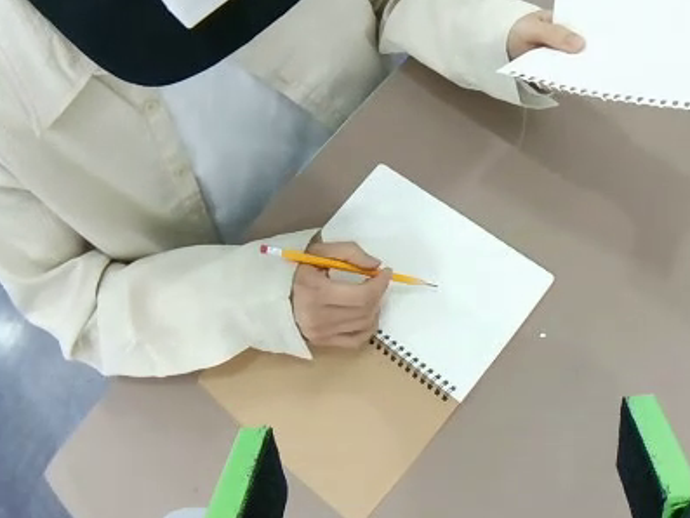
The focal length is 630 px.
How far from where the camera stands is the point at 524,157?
0.587 m

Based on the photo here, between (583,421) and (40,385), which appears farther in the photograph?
(40,385)

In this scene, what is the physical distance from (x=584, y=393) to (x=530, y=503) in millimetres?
103

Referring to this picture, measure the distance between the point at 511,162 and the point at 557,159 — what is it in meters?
0.045

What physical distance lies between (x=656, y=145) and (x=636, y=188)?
0.055 meters

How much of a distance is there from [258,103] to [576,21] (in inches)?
12.14

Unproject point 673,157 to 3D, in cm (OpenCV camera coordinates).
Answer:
(31.9, -9.8, 54.9)

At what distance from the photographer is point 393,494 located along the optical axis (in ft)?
1.669

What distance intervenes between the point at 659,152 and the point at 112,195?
52.1 cm

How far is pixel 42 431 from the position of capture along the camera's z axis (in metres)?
1.556

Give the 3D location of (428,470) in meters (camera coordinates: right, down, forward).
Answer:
(0.069, 0.179, 0.509)

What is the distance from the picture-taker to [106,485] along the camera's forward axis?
0.574m

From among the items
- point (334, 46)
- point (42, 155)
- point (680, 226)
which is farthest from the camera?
point (334, 46)

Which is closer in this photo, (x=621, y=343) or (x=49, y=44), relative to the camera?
(x=49, y=44)

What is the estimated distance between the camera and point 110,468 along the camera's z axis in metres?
0.579

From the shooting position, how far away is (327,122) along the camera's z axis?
680mm

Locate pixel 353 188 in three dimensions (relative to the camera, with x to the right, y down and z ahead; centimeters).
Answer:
(0.8, -6.9, 61.9)

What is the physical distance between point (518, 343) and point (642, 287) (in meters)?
0.123

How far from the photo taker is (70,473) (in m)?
0.588

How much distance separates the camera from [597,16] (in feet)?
1.476

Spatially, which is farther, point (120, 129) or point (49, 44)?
point (120, 129)

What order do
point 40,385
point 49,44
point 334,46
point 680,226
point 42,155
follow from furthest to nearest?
point 40,385 → point 334,46 → point 680,226 → point 42,155 → point 49,44

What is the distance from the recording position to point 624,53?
0.421m
